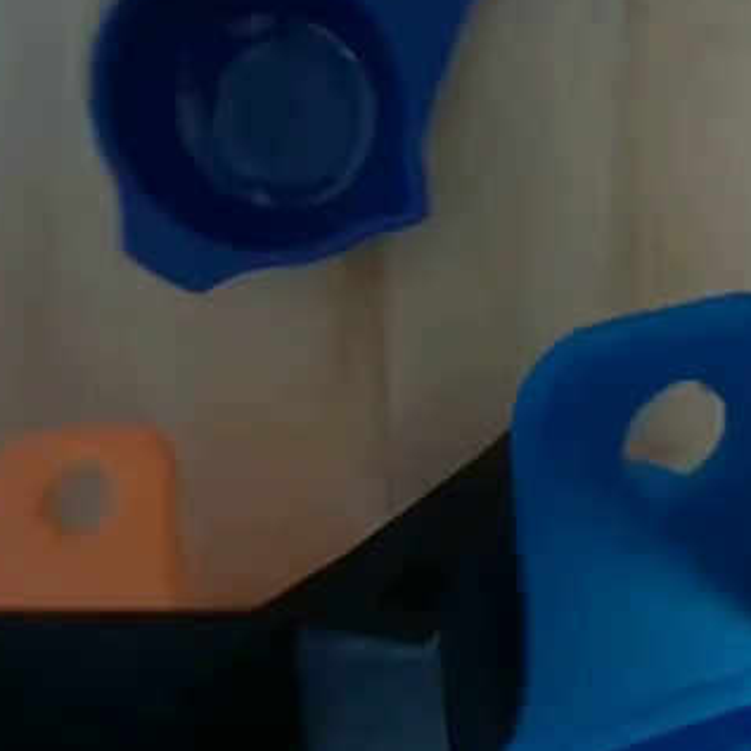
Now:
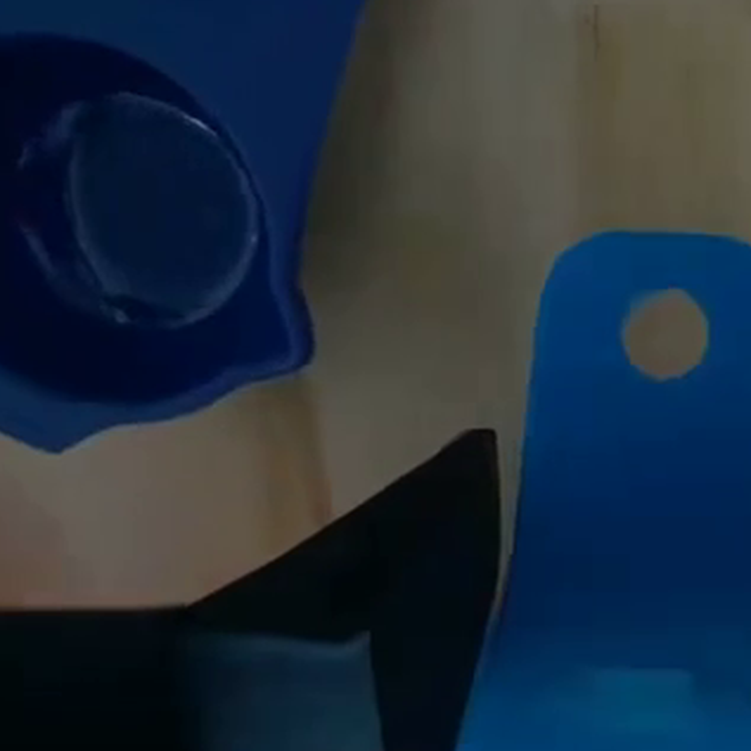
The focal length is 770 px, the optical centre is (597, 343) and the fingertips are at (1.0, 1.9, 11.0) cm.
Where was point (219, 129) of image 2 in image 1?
[375, 50]
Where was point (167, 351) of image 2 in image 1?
[296, 218]
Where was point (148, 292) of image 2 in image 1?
[275, 177]
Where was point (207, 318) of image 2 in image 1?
[329, 199]
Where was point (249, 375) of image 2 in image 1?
[381, 226]
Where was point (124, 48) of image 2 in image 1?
out of view
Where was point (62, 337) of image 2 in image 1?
[211, 200]
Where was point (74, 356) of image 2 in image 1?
[222, 215]
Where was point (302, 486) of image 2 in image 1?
[364, 360]
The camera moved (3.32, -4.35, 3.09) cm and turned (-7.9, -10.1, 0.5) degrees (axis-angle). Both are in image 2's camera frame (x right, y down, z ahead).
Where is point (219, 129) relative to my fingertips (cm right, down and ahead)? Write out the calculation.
Same point in image 1: (375, 50)
Lens distortion: small
Corrected for the turn = (375, 50) rotated by (7.9, 10.1, -0.5) degrees = (504, -64)
Disparity in x = 504 − 219 = 285 px
Pixels from centre = 504 − 597 = -93 px
Depth = (focal length × move right − pixels from centre × move ahead) / disparity = (770 × 3.32 − (-93) × 3.09) / 285 = (2556.4 − (-287.37)) / 285 = 2843.77 / 285 = 10.0 cm
Right of the camera = (x − centre x) × depth / focal length = (219 − 597) × 10.0 / 770 = -4.9 cm
Down from the camera = (y − centre y) × depth / focal length = (129 − 343) × 10.0 / 770 = -2.8 cm
Offset = (right, down, depth) − fingertips = (-4.9, -2.8, 10.0) − (1.0, 1.9, 11.0) = (-5.9, -4.7, -1.0) cm
Between the fingers? no
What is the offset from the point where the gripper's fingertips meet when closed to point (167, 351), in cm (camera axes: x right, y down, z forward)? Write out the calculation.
Same point in image 1: (296, 218)
Lens distortion: small
Corrected for the turn = (296, 218) rotated by (7.9, 10.1, -0.5) degrees = (436, 117)
Disparity in x = 436 − 167 = 269 px
Pixels from centre = 436 − 597 = -161 px
Depth = (focal length × move right − pixels from centre × move ahead) / disparity = (770 × 3.32 − (-161) × 3.09) / 269 = (2556.4 − (-497.49)) / 269 = 3053.89 / 269 = 11.4 cm
Right of the camera = (x − centre x) × depth / focal length = (167 − 597) × 11.4 / 770 = -6.4 cm
Down from the camera = (y − centre y) × depth / focal length = (351 − 343) × 11.4 / 770 = 0.1 cm
Offset = (right, down, depth) − fingertips = (-6.4, 0.1, 11.4) − (1.0, 1.9, 11.0) = (-7.4, -1.8, 0.4) cm
Between the fingers? no
